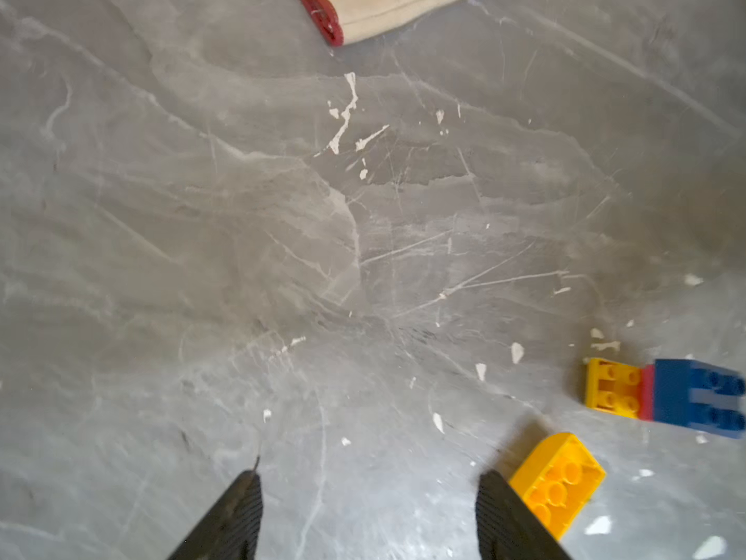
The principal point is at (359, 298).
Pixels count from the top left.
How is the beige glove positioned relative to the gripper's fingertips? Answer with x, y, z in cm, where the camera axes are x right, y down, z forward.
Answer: [-0.8, -22.9, 14.7]
